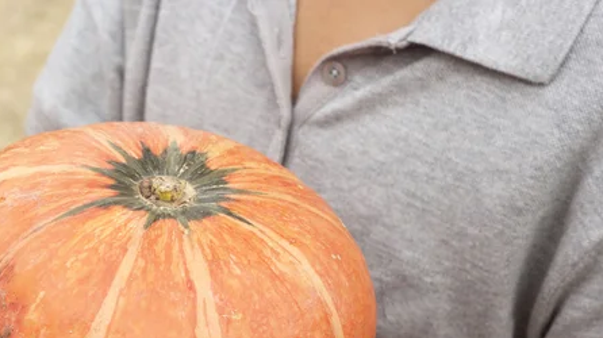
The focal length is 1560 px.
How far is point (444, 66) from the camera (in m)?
0.90
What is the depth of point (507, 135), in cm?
88.3
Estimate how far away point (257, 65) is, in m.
0.98
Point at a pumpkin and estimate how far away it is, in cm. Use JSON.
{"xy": [141, 310], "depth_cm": 72.9}
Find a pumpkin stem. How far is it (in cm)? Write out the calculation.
Position in the image: (166, 191)
Endpoints: (138, 187), (196, 194)
Size in the image = √((196 − 138)² + (194 − 187)²) = 58 px
Actual size ≈ 2.9 cm
Depth = focal length × actual size ÷ size in the image = 1560 × 2.9 ÷ 58 = 78.0 cm
